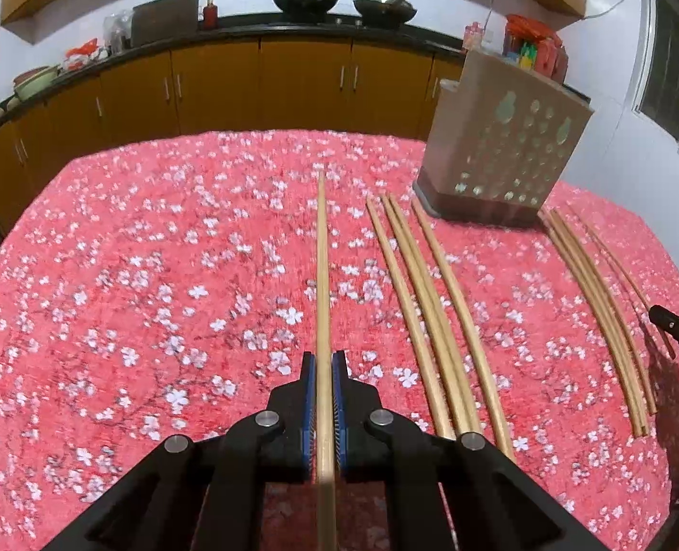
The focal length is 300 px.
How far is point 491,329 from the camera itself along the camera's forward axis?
0.544 ft

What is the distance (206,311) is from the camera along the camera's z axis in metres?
0.150

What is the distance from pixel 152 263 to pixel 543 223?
14.47 inches

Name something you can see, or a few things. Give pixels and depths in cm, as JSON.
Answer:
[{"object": "perforated holder", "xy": [502, 139], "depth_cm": 18.0}, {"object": "desk", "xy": [134, 287], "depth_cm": 15.3}]

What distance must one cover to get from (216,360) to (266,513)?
7.7cm

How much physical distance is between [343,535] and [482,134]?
24.9cm

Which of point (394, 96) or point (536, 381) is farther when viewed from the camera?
point (394, 96)

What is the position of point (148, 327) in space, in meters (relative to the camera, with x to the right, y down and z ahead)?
(-0.106, 0.028, 0.137)

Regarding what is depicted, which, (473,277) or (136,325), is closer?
(136,325)

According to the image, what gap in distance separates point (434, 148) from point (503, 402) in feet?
0.637

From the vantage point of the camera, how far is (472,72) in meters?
0.146

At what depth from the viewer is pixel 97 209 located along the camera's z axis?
20.1cm

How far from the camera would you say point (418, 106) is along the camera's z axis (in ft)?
3.977

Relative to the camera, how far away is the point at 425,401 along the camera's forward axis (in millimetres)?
132

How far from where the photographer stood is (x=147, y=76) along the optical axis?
0.850m

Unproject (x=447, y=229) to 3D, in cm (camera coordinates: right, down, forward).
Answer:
(8.8, -3.8, 22.7)

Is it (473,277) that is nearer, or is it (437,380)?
(437,380)

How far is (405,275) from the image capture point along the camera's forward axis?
0.618 ft
